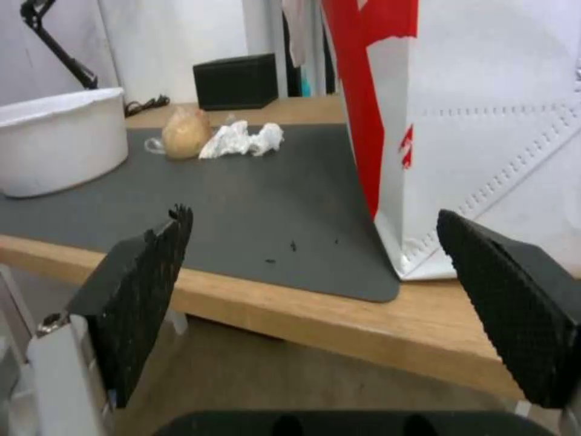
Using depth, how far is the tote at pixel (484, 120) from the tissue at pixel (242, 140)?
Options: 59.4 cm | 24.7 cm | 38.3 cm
38.3 cm
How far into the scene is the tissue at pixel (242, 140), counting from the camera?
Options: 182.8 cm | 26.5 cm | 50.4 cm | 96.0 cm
50.4 cm
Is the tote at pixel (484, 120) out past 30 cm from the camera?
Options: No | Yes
No
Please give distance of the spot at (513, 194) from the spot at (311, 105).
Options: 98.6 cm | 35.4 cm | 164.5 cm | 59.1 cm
59.1 cm
